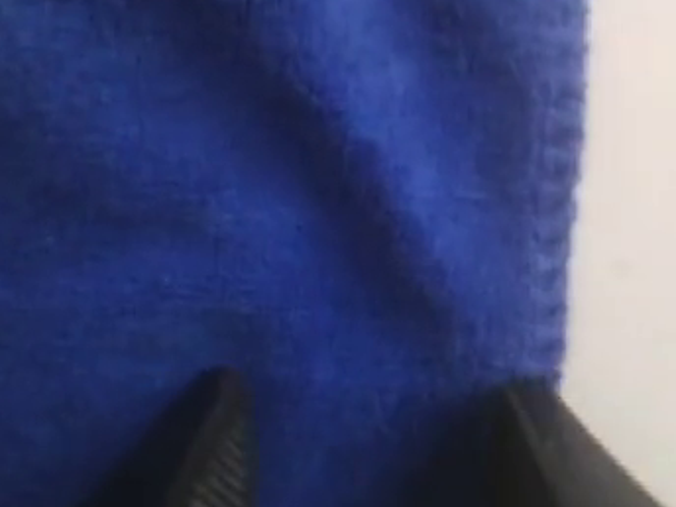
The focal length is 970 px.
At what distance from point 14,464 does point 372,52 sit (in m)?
0.069

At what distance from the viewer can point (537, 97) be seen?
0.377ft

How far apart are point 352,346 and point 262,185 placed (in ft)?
0.076

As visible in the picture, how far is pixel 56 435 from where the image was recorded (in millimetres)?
125

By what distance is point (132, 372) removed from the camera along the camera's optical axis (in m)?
0.123

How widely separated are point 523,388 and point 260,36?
0.051m

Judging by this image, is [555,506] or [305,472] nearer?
[555,506]

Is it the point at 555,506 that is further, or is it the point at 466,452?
the point at 466,452

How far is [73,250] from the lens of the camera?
11.9 cm

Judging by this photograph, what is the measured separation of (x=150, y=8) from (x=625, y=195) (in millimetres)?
63

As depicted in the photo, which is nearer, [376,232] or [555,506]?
[555,506]

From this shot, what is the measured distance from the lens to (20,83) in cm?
11.2

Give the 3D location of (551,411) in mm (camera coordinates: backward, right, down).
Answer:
(-106, 23, 17)

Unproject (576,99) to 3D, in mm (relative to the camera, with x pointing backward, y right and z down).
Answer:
(-116, 29, -19)

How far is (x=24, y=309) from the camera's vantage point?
12.1cm

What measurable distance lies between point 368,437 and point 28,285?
4.6 cm

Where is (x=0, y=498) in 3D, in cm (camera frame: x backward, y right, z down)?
(-12.8, -4.3, 3.1)

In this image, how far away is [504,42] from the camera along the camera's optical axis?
11.3 centimetres

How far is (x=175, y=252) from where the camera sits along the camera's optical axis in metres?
0.119

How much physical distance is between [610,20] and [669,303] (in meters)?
0.038

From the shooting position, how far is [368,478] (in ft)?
0.413
